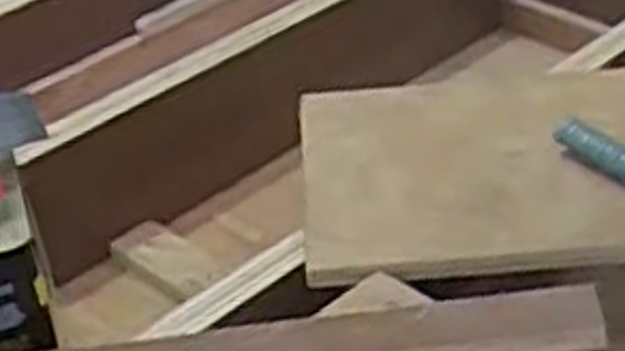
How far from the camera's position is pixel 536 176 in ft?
3.089

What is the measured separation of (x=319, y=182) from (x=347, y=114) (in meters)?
0.073

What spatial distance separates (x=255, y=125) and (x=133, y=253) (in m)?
0.189

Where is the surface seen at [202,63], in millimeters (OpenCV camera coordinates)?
(-107, -110, 1186)

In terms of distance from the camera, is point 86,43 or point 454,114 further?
point 86,43

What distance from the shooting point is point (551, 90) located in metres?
1.123

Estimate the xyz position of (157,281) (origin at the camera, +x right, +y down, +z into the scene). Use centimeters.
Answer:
(-14.8, 10.1, 115.4)

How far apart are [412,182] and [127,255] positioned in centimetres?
33.3

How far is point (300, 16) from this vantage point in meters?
1.259

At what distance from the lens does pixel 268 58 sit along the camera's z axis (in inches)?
48.23

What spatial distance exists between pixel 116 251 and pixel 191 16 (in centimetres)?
39.3

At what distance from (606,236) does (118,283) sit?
0.483 metres

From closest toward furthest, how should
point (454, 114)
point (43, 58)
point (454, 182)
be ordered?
1. point (454, 182)
2. point (454, 114)
3. point (43, 58)

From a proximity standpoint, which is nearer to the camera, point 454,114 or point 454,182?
point 454,182

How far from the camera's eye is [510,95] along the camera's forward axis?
113.7 cm

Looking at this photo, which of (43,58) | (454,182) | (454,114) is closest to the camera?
(454,182)

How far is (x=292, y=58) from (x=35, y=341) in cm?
49.2

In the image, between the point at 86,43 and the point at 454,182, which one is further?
the point at 86,43

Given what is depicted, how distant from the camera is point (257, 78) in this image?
1227 mm

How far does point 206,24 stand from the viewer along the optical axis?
1.436 meters

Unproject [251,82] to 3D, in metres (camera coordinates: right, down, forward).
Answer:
(-0.061, -0.094, 1.223)

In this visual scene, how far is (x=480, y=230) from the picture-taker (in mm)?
922

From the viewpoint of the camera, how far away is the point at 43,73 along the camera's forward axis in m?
1.378
